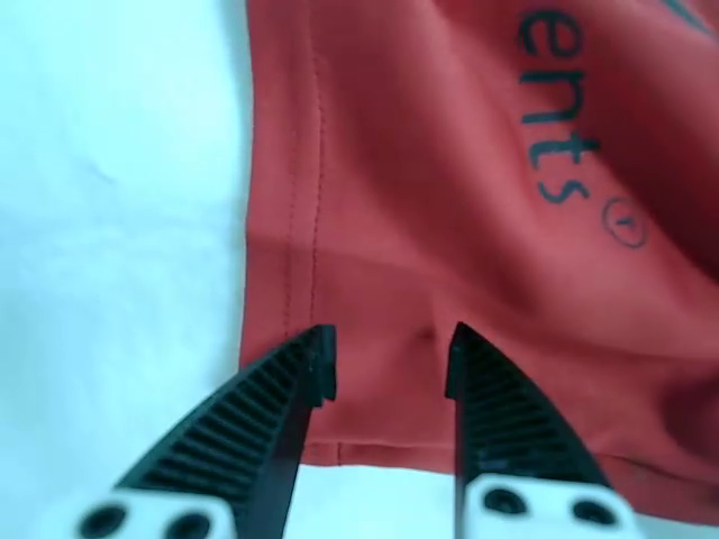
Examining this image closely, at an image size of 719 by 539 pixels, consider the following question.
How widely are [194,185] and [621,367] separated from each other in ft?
0.423

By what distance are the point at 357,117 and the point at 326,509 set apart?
0.116 meters

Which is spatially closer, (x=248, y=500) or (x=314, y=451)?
(x=248, y=500)

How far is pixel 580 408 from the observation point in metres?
0.146

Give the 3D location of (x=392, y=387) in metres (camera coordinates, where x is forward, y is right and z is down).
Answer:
(0.143, 0.009, 0.033)

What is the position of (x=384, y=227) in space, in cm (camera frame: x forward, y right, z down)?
(13.5, 0.7, -1.1)

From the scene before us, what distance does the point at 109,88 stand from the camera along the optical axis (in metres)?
0.130

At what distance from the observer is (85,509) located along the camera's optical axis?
0.072 metres

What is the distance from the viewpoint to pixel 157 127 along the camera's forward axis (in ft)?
0.433

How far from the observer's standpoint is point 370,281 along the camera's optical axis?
13.7 cm

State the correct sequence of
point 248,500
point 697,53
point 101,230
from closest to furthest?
point 248,500
point 697,53
point 101,230

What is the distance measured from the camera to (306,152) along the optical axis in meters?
0.129

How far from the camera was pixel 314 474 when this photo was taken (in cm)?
15.2

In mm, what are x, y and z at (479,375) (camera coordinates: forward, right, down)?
(108, 26, 23)

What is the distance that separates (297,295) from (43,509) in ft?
0.365

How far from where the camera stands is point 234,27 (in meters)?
0.126

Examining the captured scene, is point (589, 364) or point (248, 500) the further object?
point (589, 364)

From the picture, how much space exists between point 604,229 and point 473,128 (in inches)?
1.81

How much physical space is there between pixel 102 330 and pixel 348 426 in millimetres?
75

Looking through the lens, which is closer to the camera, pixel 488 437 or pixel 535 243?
pixel 488 437

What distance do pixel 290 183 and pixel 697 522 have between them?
6.05 inches

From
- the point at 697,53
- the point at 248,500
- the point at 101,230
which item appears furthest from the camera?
the point at 101,230

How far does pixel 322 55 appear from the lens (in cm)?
12.3
